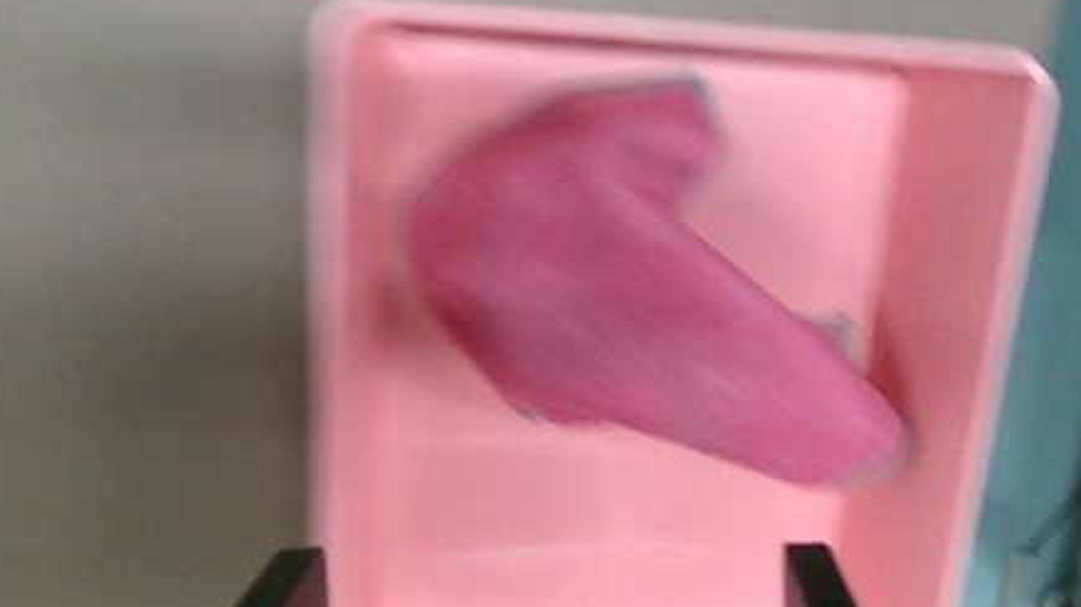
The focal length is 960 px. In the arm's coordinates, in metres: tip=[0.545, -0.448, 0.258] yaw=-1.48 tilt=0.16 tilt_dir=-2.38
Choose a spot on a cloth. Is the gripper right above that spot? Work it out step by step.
Cloth: at (640, 312)
Spot straight below the gripper: (532, 247)
Offset right in the picture ≈ 0.042 m
Offset up in the picture ≈ -0.025 m
Picture right, in the arm's axes = (cos(yaw), sin(yaw)) = (cos(-1.48), sin(-1.48)) = (0.091, -0.996)
Picture up, in the arm's axes = (-sin(yaw), cos(yaw)) = (0.996, 0.091)
Move = offset right × picture right + offset up × picture up = 0.042 × (0.091, -0.996) + (-0.025) × (0.996, 0.091) = (-0.021, -0.044) m
Target = tip + move = (0.545, -0.448) + (-0.021, -0.044) = (0.524, -0.492) m
Distance to move = √((-0.021)² + (-0.044)²) = 0.049 m
Lined up (within 0.02 m)? 0.049 ≥ 0.02, so no
